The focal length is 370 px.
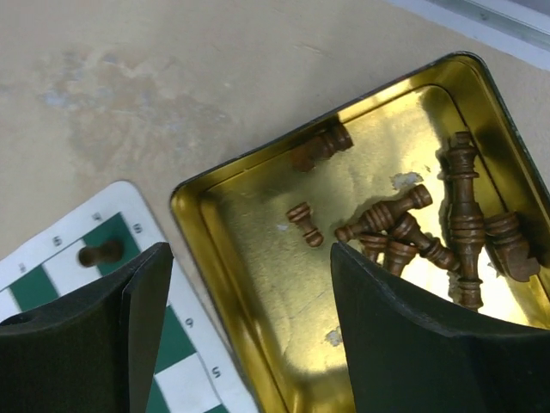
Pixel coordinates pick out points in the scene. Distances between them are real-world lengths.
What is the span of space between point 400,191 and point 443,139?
0.128 ft

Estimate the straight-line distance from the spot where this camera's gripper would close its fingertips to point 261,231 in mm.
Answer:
94

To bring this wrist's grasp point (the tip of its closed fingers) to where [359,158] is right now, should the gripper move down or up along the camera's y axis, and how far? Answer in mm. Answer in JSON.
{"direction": "up", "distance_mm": 47}

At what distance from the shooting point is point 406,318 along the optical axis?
3.08 inches

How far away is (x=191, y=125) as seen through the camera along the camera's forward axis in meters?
0.25

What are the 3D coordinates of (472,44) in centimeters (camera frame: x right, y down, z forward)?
(11.7, -9.7, 22.9)

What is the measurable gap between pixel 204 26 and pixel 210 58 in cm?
2.3

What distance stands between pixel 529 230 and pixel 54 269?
12.07 inches

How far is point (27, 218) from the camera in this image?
268 mm

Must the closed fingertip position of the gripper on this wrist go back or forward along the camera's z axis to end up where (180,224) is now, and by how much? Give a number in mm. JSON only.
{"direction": "forward", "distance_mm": 47}

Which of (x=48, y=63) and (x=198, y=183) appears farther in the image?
(x=48, y=63)

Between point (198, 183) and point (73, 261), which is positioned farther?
point (73, 261)

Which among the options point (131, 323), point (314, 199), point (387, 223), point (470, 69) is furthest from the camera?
point (314, 199)

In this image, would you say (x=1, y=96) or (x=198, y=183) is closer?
(x=198, y=183)

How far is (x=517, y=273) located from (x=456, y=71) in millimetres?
114

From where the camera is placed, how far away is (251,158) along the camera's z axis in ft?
0.67

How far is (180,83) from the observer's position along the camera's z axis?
253 mm

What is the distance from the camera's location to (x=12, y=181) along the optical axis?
0.887 ft

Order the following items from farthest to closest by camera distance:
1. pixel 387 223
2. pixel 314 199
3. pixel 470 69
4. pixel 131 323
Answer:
pixel 314 199 → pixel 387 223 → pixel 470 69 → pixel 131 323

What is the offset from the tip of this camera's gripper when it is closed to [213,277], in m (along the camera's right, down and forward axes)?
(-0.025, 0.022, 0.060)

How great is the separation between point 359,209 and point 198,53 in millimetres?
149

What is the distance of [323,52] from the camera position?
24.0cm

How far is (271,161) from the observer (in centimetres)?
24.1

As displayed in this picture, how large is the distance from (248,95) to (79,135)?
0.13 m

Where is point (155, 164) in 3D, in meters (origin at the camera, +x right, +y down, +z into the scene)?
(-0.083, -0.029, 0.254)

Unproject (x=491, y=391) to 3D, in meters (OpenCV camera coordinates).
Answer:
(0.032, 0.027, 0.056)

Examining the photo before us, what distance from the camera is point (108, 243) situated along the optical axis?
24.7cm
